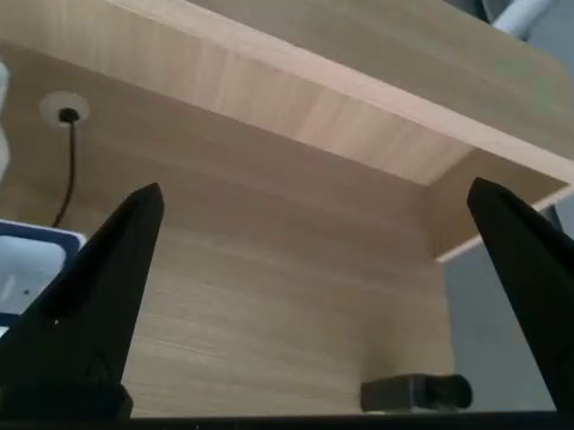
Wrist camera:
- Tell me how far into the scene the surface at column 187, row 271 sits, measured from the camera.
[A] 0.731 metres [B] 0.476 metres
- [B]
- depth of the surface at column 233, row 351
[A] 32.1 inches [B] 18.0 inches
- [B]
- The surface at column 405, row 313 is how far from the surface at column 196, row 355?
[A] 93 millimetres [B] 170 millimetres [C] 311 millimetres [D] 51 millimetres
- [C]
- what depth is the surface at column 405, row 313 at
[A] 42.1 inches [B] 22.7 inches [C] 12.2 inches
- [B]
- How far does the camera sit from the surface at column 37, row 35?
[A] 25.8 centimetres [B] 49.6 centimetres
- [B]
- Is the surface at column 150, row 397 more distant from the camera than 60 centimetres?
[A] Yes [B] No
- [B]
